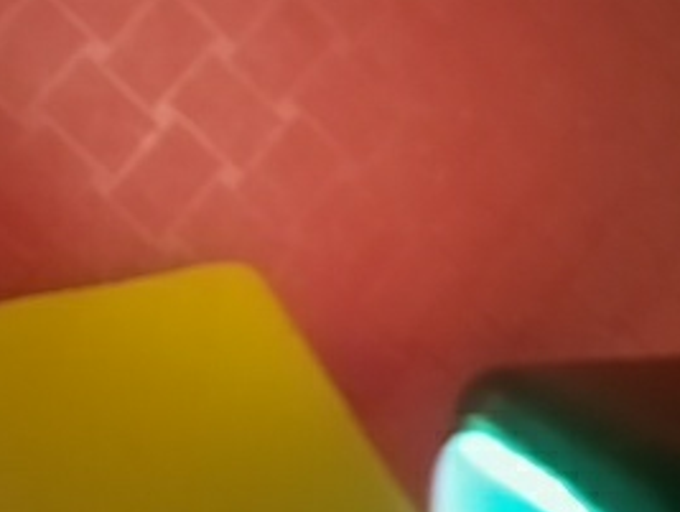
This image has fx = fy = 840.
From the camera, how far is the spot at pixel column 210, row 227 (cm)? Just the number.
7.7
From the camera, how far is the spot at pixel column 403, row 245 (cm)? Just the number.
8.4
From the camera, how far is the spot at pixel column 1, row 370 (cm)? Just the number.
5.9
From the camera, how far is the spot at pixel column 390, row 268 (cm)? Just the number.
8.4
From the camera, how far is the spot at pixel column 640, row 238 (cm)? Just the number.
9.4
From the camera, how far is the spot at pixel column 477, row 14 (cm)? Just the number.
8.5
